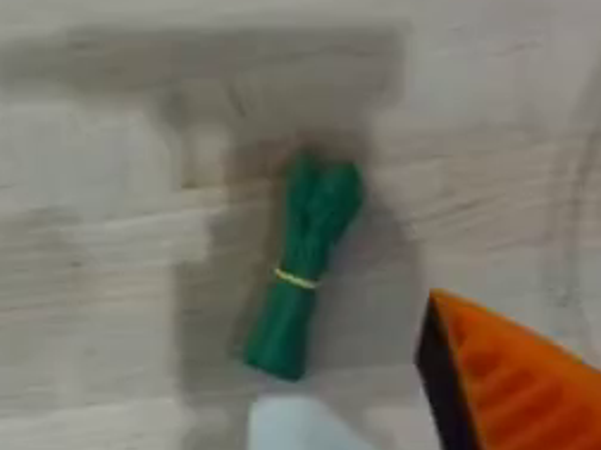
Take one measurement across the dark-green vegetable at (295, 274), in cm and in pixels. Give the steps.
Physical span ≈ 9.9 cm
Opposite edges: (266, 372), (331, 160)
Span in pixels = √((331 − 266)² + (372 − 160)²) = 222 px
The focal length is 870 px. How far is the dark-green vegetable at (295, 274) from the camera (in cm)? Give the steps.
Depth = focal length × physical span / span in pixels = 870 × 9.9 / 222 = 38.8 cm
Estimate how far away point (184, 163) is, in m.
0.391
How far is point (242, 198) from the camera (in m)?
0.393
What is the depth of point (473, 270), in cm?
40.1
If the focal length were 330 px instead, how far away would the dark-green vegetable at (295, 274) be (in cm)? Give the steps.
Depth = focal length × physical span / span in pixels = 330 × 9.9 / 222 = 14.7 cm
